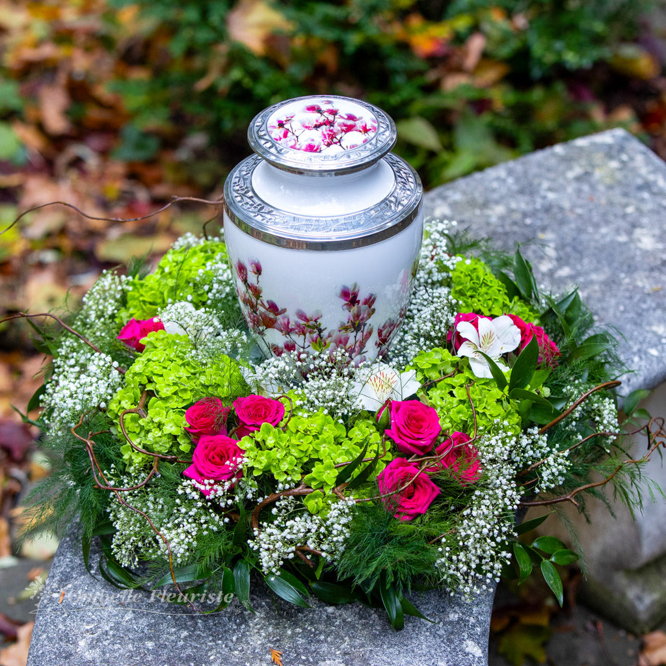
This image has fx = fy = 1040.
Operator: Real size comparison: the decorative silver trim at [323, 226] versus the urn neck. Which is bigger?
A. the decorative silver trim
B. the urn neck
Robot: A
Operator: Give your best guess for how wide the white ceramic urn is.
A. 86 mm
B. 305 mm
C. 574 mm
D. 162 mm
Robot: D
Operator: What's your best estimate of how long the urn lid is?
A. 71 mm
B. 119 mm
Robot: B
Operator: In the actual world, the white ceramic urn at [324, 227] is how far from the urn neck at [324, 190]?
A. 34 mm
B. 17 mm
Robot: A
Operator: distance from camera to the green hydrangea bloom at [310, 449]?
A. 200 mm
B. 1706 mm
C. 835 mm
D. 408 mm
Robot: C
